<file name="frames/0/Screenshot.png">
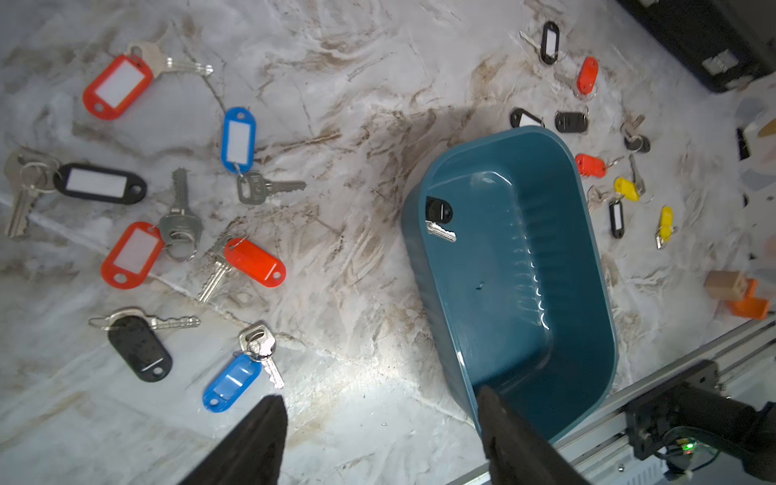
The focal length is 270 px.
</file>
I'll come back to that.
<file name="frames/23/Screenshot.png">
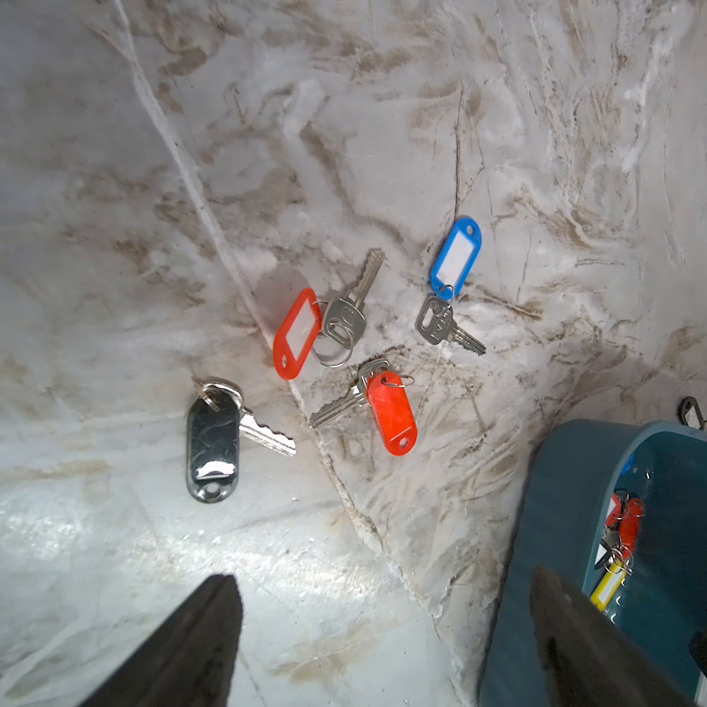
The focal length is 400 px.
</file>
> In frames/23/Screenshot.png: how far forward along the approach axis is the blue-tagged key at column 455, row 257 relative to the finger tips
approx. 6.5 in
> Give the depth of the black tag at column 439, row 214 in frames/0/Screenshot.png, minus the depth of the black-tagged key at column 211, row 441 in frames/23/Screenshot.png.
3.3 in
